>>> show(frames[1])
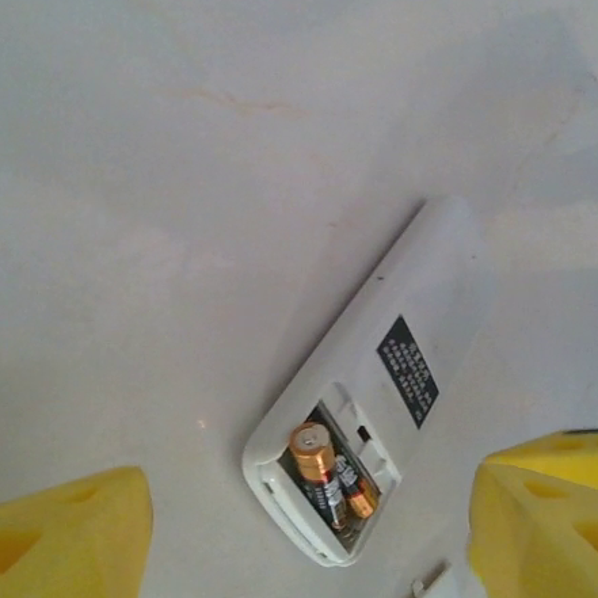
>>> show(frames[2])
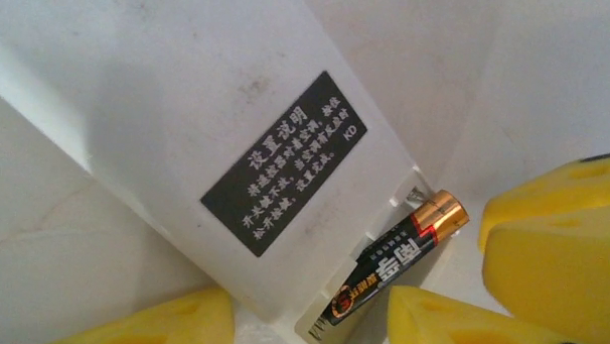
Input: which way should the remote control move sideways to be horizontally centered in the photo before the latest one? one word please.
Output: left
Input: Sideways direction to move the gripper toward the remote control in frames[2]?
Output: left
